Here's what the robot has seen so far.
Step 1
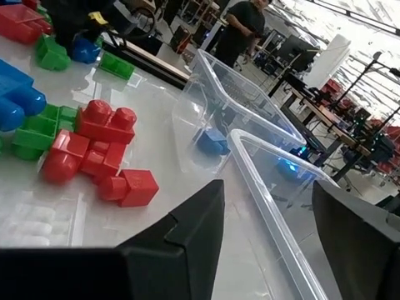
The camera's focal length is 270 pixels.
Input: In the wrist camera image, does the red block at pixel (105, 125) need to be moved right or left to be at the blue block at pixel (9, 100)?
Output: left
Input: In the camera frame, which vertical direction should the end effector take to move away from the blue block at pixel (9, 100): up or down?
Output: down
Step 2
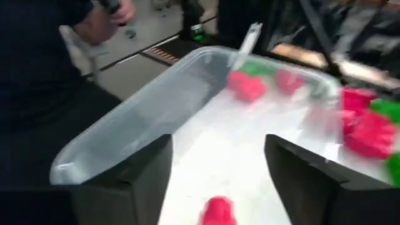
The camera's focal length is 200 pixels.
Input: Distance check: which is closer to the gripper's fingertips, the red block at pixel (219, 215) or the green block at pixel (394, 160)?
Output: red block
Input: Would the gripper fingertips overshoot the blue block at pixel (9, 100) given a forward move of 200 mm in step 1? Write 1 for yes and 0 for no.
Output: 1
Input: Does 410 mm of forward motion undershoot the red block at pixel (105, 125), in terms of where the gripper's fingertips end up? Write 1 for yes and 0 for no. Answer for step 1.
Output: 0
